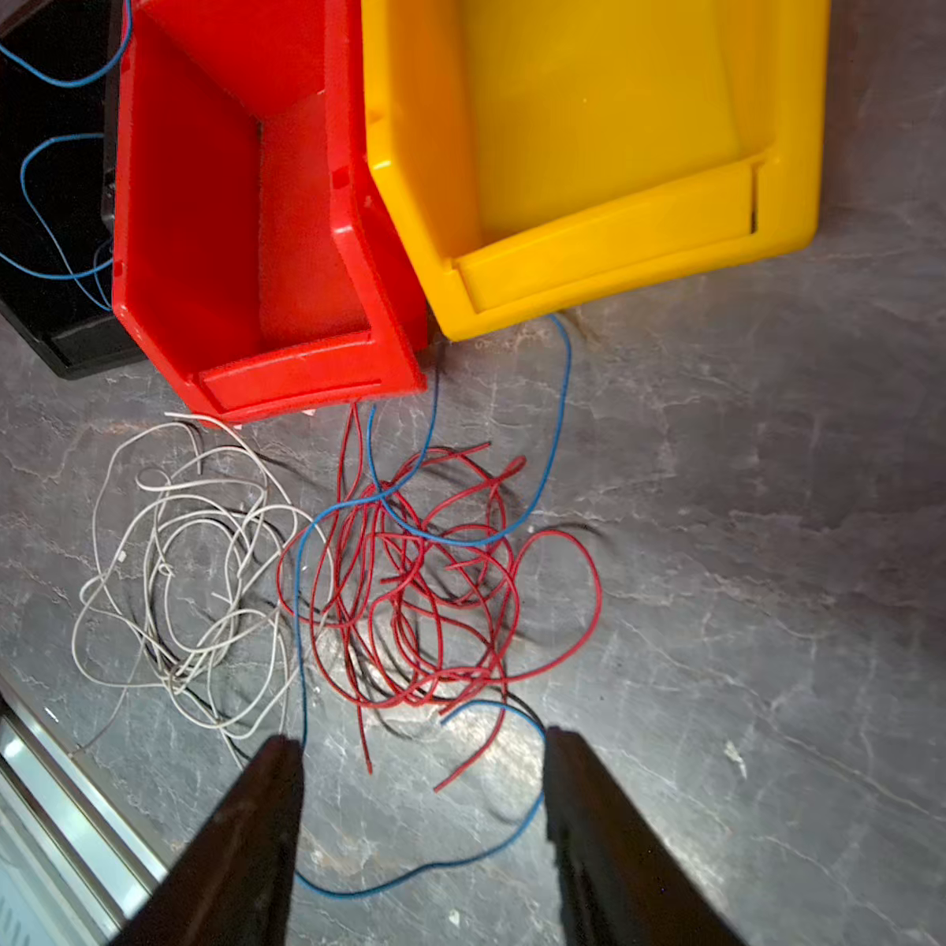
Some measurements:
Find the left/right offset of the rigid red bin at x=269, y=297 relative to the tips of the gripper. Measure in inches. My estimate is 3.2 in left.
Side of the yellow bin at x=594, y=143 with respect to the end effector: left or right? Right, no doubt.
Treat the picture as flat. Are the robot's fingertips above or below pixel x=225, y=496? The robot's fingertips appear below pixel x=225, y=496 in the picture.
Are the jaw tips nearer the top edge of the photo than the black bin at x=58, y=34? No.
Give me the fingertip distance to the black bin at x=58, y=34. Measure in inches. It measures 15.6 in.
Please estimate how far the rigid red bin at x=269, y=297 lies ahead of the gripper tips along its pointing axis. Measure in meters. Approximately 0.230 m.
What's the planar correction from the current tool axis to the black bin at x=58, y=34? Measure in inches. The gripper should go 8.0 in left and 6.1 in up.
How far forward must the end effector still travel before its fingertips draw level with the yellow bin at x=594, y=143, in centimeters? I'd say 18.4 cm.
